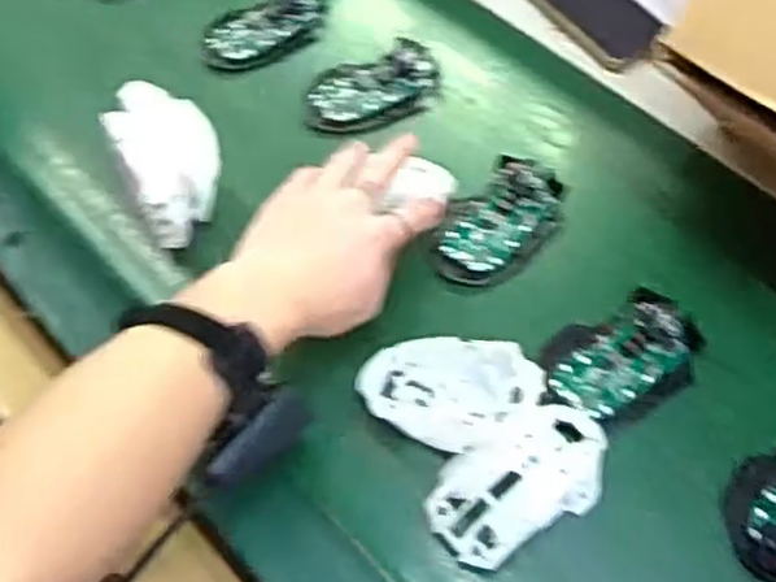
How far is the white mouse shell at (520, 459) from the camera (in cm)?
49.5
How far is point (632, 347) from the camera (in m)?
0.530
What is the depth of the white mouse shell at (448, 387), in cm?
52.1
